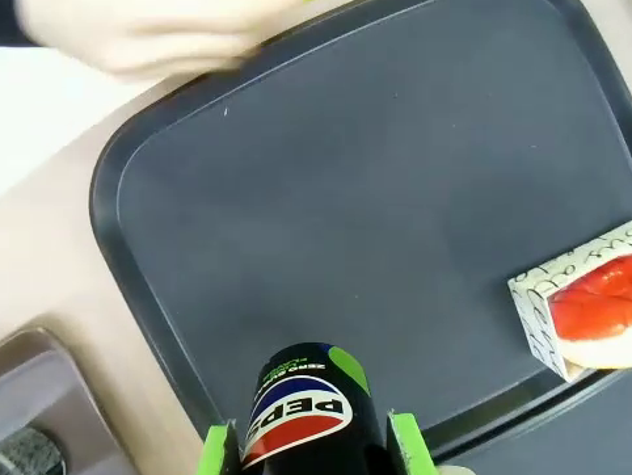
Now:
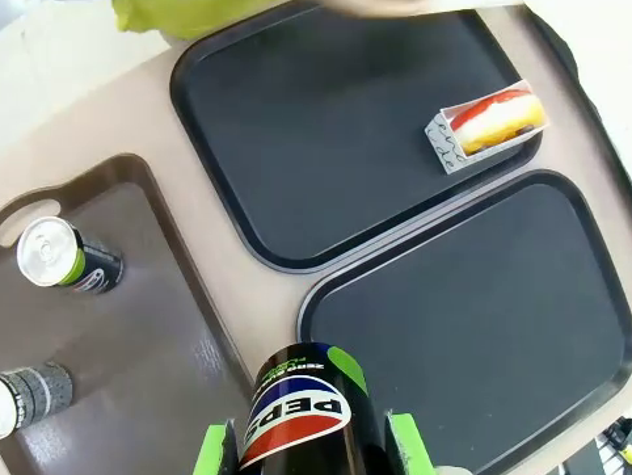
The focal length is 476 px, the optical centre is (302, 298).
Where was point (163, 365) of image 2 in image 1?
out of view
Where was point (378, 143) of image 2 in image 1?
[427, 309]
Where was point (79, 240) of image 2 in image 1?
out of view
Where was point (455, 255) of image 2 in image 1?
[519, 466]
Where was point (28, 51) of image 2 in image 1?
out of view
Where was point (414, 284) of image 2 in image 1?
out of view
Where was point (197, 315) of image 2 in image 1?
out of view
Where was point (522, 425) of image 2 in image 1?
out of view
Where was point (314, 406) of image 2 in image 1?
moved
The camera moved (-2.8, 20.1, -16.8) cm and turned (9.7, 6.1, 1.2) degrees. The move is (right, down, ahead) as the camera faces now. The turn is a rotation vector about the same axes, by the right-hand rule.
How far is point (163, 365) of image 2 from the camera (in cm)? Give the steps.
Same point in image 1: out of view, so can't triangulate
Depth ~ 43.5 cm
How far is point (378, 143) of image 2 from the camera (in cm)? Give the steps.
Same point in image 1: (427, 309)
Lens distortion: too large to triangulate
Depth ~ 44.0 cm
